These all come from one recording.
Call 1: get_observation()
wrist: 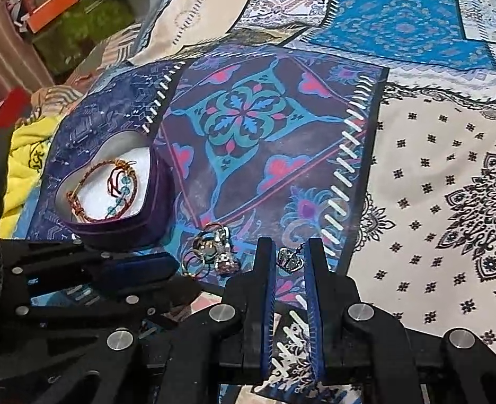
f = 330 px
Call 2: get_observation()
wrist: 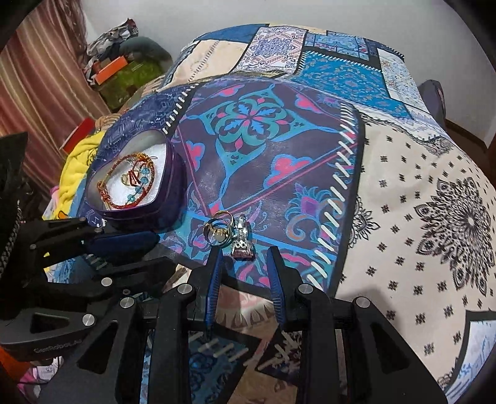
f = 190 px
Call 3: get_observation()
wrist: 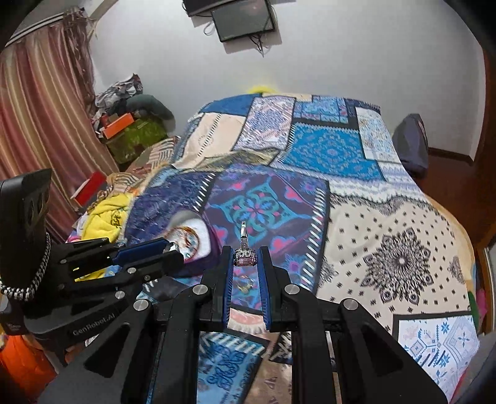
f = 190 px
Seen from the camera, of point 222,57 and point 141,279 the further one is point 222,57.
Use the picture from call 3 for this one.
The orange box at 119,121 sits 1.24 meters from the camera.
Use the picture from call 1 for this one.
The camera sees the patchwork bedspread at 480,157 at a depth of 0.18 meters.
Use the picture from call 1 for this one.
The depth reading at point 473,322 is 0.11 meters.
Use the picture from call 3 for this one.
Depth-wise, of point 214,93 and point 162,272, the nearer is point 162,272.
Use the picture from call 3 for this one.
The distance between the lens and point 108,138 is 1.27 meters.
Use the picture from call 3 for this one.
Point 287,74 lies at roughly 1.11 meters from the camera.
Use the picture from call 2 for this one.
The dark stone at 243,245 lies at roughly 0.13 meters from the camera.
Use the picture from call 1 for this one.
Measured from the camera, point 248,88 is 0.28 meters away.
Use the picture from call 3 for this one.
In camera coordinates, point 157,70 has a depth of 1.29 meters.
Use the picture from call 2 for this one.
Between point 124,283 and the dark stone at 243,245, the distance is 0.08 meters.
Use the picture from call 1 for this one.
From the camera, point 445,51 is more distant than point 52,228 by 0.07 meters.
